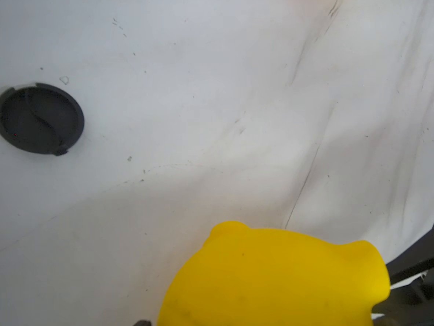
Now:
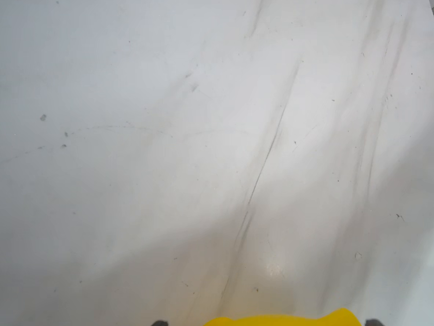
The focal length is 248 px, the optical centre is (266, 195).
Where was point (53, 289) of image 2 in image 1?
[127, 294]
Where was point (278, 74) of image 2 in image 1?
[314, 115]
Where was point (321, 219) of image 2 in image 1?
hidden
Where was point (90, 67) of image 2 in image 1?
[164, 118]
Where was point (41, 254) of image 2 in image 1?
[120, 265]
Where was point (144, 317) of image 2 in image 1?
hidden
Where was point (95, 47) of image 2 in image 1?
[169, 103]
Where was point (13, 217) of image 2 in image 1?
[104, 234]
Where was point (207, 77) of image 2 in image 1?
[252, 121]
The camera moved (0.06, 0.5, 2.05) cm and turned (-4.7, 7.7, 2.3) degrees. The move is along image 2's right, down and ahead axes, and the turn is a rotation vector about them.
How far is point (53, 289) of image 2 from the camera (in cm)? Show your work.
In image 1: (127, 294)
Lens distortion: small, but non-square pixels can throw off triangulation
Depth: about 11.0 cm
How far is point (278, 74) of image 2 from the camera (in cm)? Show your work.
In image 1: (314, 115)
Lens distortion: small, but non-square pixels can throw off triangulation
Depth: about 20.5 cm
